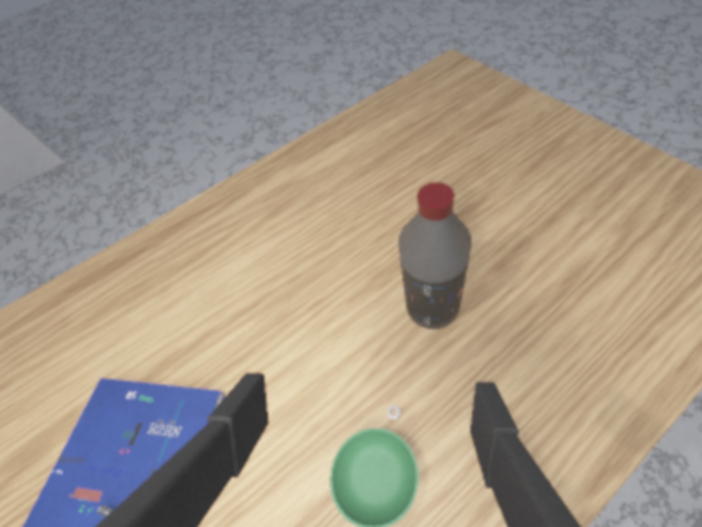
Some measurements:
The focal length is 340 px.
The depth of the bottle at [434, 258] is 29.0 centimeters.
The distance from the camera to the book at [97, 478] is 38.0 centimeters.
Of the bowl at [373, 478] and the spot at [64, 473], the more distant from the viewpoint is the spot at [64, 473].
